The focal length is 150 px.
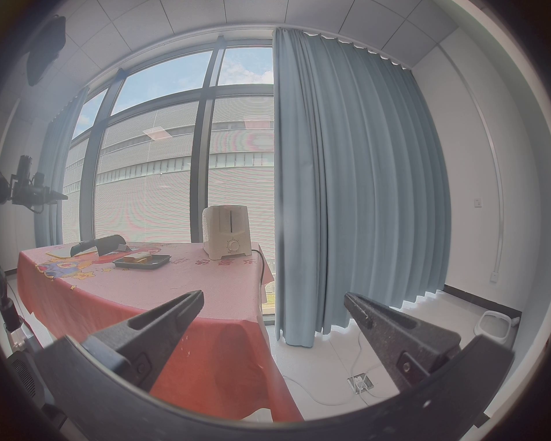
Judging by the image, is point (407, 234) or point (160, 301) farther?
point (407, 234)

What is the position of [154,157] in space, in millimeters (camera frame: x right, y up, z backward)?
(-1033, 538, -1014)

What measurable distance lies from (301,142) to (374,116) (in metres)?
0.752

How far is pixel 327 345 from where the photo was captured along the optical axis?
0.839 m

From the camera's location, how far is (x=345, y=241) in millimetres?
937

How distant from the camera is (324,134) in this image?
2.897 feet

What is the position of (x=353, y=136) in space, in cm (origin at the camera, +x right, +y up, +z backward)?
(55.7, 59.9, -91.4)

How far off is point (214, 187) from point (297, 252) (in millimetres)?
737

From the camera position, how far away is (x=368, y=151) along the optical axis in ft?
3.065

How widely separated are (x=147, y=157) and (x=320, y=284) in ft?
5.640

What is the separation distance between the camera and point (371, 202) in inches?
37.53

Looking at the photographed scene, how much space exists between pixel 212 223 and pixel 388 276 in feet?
4.295

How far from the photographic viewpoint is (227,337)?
0.490 ft

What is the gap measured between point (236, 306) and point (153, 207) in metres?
1.284

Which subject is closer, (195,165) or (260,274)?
(260,274)

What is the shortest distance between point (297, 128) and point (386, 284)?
4.359 ft

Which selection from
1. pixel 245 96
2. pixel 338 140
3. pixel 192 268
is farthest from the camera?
pixel 245 96

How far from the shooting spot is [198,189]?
0.964 m

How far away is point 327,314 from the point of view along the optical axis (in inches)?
36.36

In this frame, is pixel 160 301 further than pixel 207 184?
No

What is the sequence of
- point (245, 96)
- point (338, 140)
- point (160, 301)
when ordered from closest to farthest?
point (160, 301) → point (338, 140) → point (245, 96)

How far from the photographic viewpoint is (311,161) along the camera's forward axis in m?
0.837

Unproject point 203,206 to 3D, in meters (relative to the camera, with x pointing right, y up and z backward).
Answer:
(-0.515, 0.098, -1.007)
